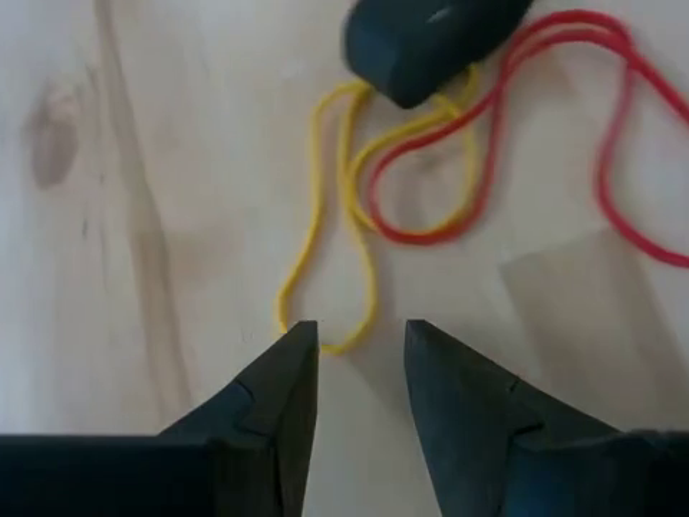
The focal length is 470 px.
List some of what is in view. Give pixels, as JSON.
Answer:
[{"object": "thick dark band", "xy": [429, 43]}, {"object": "yellow band", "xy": [343, 201]}, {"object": "red band", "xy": [609, 137]}]

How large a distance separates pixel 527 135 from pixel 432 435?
0.267 ft

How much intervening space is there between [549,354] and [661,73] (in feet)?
0.26

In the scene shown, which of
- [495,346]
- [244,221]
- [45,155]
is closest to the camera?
[495,346]

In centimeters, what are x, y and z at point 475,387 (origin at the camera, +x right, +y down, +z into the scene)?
(2.0, 2.0, 7.3)

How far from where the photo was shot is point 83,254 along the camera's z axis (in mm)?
138

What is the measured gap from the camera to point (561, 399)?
4.11 inches

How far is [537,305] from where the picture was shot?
0.365ft

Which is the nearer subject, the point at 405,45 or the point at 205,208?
the point at 405,45

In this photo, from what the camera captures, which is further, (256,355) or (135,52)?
(135,52)

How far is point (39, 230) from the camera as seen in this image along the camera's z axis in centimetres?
14.3

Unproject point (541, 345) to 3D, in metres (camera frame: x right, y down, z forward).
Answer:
(0.045, 0.020, 0.108)

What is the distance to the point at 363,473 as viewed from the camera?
107 mm

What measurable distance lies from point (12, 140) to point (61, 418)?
0.10m

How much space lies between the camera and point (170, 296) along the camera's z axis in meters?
0.13

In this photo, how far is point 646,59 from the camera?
124mm

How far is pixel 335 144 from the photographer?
0.13m

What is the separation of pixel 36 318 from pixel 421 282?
0.371ft
